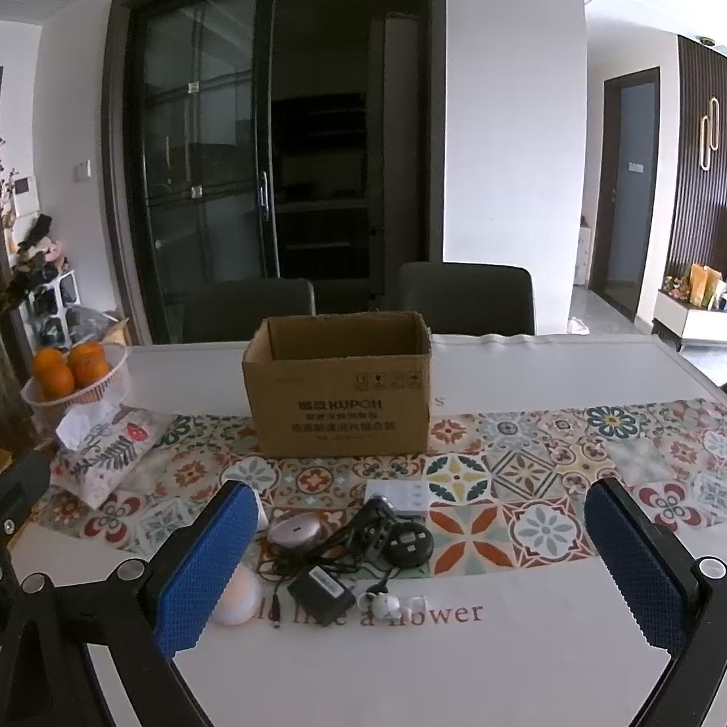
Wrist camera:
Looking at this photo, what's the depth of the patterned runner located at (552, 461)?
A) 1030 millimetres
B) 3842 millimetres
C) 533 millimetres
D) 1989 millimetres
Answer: C
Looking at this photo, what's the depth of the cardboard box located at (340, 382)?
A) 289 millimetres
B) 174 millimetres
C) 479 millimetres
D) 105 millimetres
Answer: C
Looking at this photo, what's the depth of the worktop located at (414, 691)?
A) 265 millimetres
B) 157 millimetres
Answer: A
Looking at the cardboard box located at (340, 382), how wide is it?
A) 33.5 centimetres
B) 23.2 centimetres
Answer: B
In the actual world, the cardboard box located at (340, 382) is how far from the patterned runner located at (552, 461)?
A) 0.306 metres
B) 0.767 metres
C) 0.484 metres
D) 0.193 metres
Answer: A
